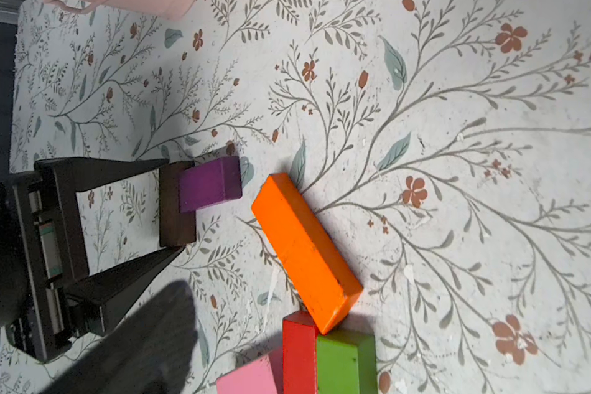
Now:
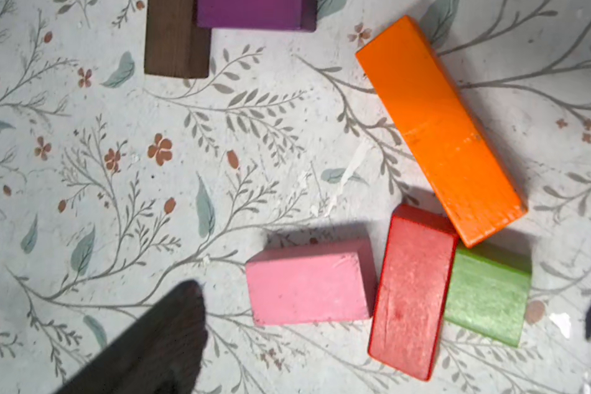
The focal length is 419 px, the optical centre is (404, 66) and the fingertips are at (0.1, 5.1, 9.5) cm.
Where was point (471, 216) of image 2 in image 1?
[319, 310]
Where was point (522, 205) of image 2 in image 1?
[351, 294]
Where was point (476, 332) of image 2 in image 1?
out of view
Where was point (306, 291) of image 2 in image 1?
out of view
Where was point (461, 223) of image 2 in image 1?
[317, 318]
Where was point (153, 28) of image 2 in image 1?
[162, 219]
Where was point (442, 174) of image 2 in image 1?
[301, 282]
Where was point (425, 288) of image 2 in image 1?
[304, 377]
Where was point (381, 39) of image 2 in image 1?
[260, 194]
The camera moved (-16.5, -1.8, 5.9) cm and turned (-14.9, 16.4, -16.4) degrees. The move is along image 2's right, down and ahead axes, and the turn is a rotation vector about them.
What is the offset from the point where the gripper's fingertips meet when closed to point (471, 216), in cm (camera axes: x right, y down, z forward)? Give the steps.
Match in image 1: (319, 310)
Lens distortion: small
With the camera's turn undone = (319, 310) rotated by (14.9, -16.4, 16.4) degrees = (146, 151)
Shift in x = 146 - 471 = -325 px
Pixels from centre = 146 - 404 = -258 px
Depth = (focal length × move right - pixels from centre × move ahead) / shift = (419 × (-16.5) - (-258) × 5.9) / (-325) = (-6913.5 - (-1522.2)) / (-325) = -5391.3 / (-325) = 16.6 cm
Right of the camera ≈ 2.7 cm
Down from the camera ≈ 5.6 cm
From the fingertips = (right, down, depth) - fingertips = (2.7, 5.6, 16.6) - (0.1, 5.1, 9.5) = (2.6, 0.5, 7.1) cm
Would closing now pinch that exact spot? no
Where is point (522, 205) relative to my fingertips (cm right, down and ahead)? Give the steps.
Match in image 1: (351, 294)
Lens distortion: small
With the camera's turn undone = (351, 294) rotated by (14.9, -16.4, 16.4) degrees = (184, 143)
Shift in x = 184 - 522 = -338 px
Pixels from centre = 184 - 404 = -220 px
Depth = (focal length × move right - pixels from centre × move ahead) / shift = (419 × (-16.5) - (-220) × 5.9) / (-338) = (-6913.5 - (-1298)) / (-338) = -5615.5 / (-338) = 16.6 cm
Right of the camera ≈ 4.7 cm
Down from the camera ≈ 5.2 cm
From the fingertips = (right, down, depth) - fingertips = (4.7, 5.2, 16.6) - (0.1, 5.1, 9.5) = (4.6, 0.1, 7.1) cm
Would closing now pinch that exact spot? no
